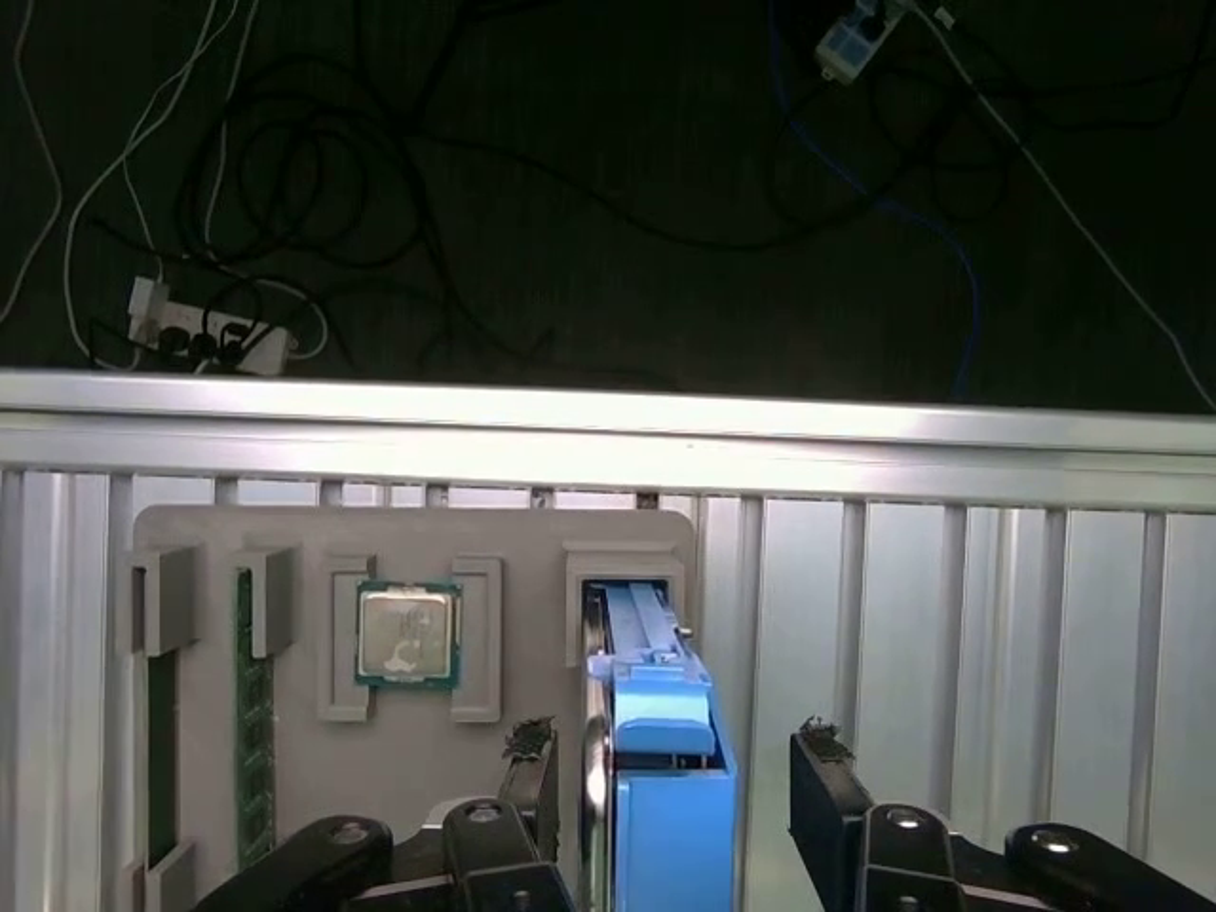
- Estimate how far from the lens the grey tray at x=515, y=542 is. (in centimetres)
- ~27.4 cm
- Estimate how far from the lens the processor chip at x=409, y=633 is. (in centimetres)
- ~26.2 cm
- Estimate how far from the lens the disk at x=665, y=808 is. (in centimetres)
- ~12.6 cm
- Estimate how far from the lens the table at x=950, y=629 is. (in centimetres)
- ~28.7 cm
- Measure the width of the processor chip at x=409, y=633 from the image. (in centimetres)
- ~3.6 cm
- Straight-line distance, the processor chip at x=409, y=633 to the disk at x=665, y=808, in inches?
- ~6.2 in
